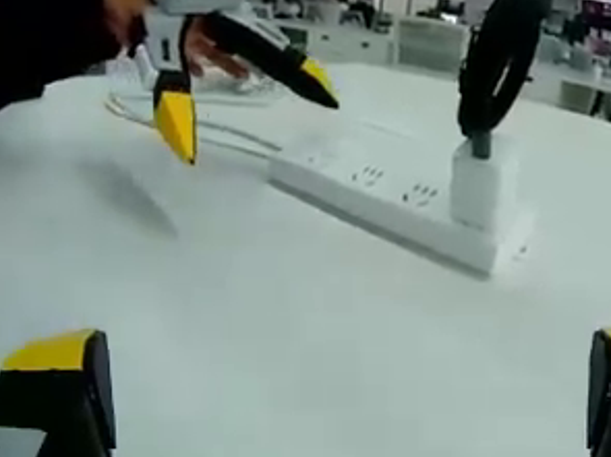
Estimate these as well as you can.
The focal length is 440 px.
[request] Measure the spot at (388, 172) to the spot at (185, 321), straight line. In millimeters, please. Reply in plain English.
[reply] The distance separating the spot at (388, 172) and the spot at (185, 321) is roughly 188 mm.
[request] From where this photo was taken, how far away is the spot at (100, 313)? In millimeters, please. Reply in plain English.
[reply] The camera is separated from the spot at (100, 313) by 202 mm.
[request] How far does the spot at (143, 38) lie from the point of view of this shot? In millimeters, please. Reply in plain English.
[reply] The spot at (143, 38) sits 290 mm from the camera.
